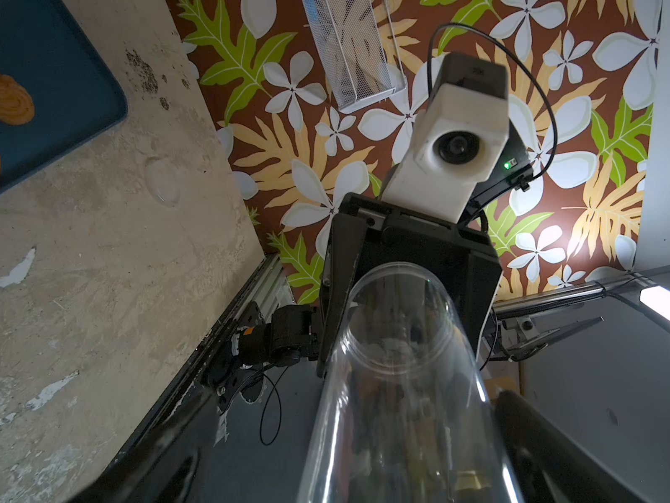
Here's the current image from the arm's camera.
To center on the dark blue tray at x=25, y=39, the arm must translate left.
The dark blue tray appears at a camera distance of 279 millimeters.
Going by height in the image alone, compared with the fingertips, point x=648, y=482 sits lower.
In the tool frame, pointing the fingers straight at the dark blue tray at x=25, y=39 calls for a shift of 329 millimeters left and 136 millimeters up.
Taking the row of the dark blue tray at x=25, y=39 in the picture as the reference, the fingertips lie below it.
